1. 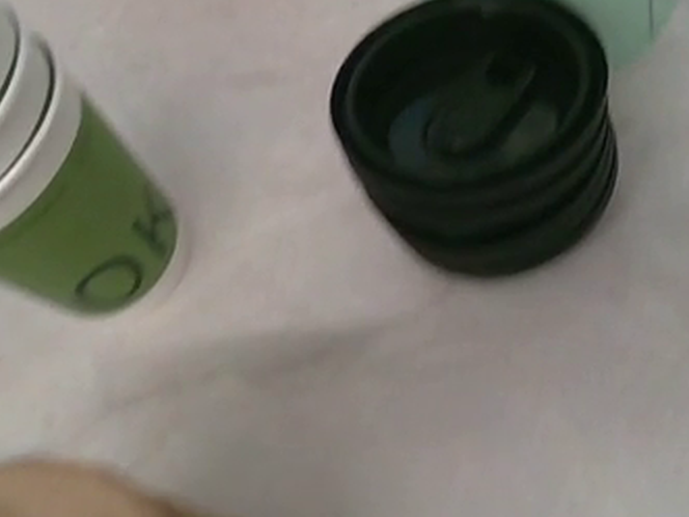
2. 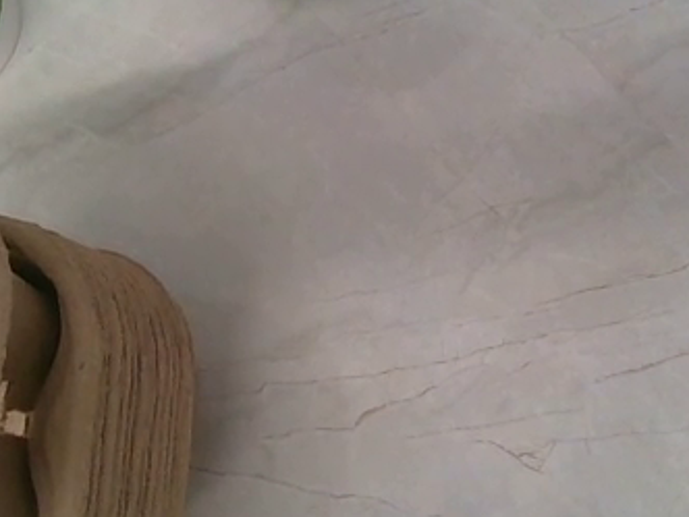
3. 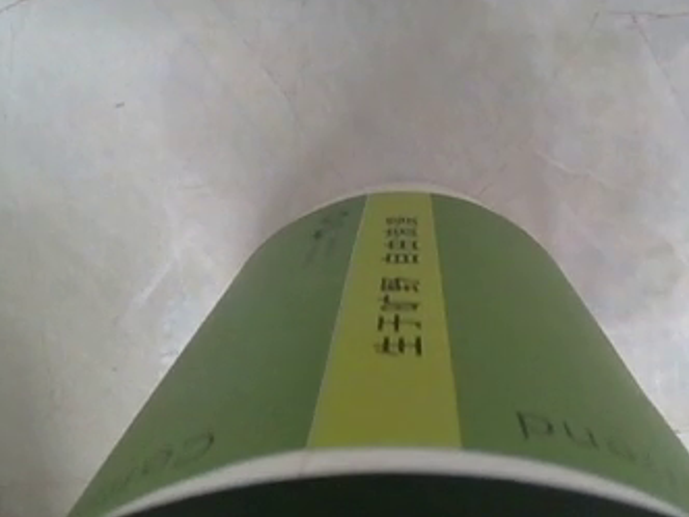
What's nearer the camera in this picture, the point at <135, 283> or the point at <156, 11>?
the point at <156, 11>
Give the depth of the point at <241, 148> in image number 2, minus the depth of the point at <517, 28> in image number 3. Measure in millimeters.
155 mm
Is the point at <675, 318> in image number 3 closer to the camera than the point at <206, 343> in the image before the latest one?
yep
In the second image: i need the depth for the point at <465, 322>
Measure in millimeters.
252 mm
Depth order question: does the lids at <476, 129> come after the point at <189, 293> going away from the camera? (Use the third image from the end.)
nope
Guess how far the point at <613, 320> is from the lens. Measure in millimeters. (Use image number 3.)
158 mm
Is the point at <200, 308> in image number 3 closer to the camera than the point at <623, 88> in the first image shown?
yep
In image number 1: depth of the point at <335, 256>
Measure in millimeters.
337 mm
